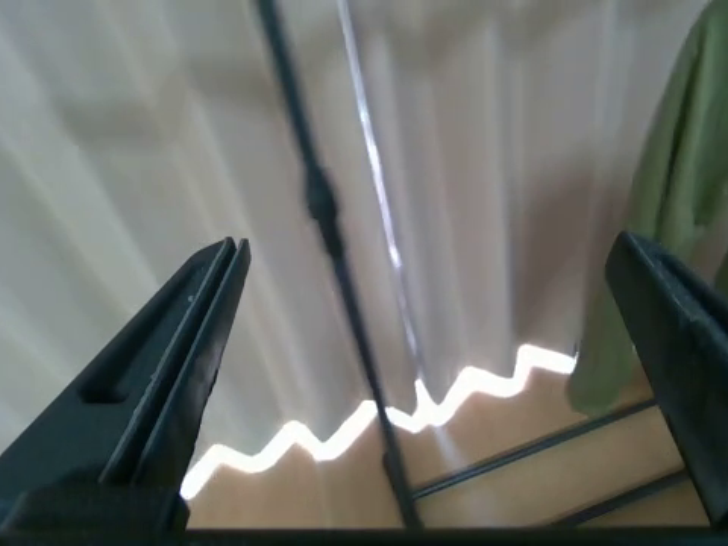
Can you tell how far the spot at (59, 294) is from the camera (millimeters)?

Close to 740 mm.

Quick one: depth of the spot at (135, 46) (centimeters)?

It's roughly 55.2 cm from the lens.

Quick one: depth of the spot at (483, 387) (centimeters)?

Its depth is about 107.1 cm.

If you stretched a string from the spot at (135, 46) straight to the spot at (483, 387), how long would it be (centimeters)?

Around 88.3 cm.

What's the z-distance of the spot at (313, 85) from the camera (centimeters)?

Roughly 62.1 cm from the viewpoint.

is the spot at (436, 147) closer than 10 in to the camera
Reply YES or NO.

NO

